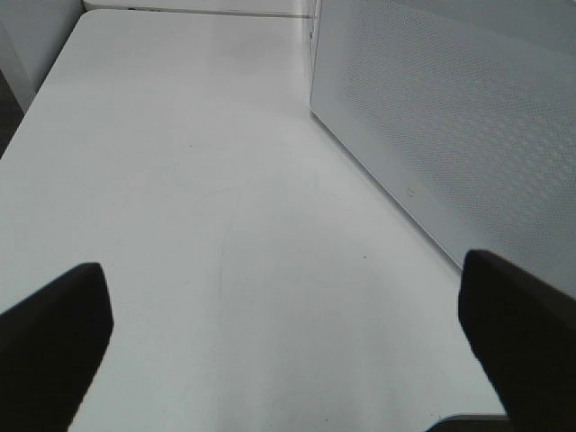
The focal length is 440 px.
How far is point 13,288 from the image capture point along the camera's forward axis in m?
0.39

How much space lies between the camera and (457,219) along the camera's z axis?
39.2cm

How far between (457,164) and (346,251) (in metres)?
0.13

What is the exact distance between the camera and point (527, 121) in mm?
297

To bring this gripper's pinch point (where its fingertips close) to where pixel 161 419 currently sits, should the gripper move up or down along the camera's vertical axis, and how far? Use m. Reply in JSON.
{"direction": "down", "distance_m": 0.130}

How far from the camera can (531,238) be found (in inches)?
12.94

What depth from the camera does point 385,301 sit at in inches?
15.49

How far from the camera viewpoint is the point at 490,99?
0.32 m

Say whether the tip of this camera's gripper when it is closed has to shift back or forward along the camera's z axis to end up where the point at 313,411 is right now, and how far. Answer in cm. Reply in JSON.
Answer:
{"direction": "forward", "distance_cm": 21.2}

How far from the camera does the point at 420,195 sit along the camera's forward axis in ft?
1.39

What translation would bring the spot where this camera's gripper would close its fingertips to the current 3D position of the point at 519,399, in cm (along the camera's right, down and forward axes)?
(5.2, 1.3, -2.1)

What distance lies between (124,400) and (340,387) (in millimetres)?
162

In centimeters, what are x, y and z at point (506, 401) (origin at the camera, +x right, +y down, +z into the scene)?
(5.1, 4.8, 10.4)

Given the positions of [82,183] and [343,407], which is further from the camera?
[82,183]

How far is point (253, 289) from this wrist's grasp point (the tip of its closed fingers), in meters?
0.28

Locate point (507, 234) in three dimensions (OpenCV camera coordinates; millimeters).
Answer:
(171, 30, 347)

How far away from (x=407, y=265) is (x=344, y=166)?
0.14 meters

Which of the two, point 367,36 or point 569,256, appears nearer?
point 569,256

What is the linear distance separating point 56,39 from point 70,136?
19.6 cm

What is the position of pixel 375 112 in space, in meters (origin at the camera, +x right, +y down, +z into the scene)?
(0.087, -0.081, 0.434)

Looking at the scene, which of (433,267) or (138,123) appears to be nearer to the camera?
(433,267)

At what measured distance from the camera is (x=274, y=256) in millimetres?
418

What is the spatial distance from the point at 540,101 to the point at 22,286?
0.42 meters

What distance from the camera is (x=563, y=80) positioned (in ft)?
0.88

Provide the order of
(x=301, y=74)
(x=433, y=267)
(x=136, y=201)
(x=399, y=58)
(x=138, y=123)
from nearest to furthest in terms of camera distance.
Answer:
(x=399, y=58) → (x=433, y=267) → (x=136, y=201) → (x=138, y=123) → (x=301, y=74)

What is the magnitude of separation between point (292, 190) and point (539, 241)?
233mm

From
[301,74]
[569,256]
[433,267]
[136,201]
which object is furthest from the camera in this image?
[301,74]
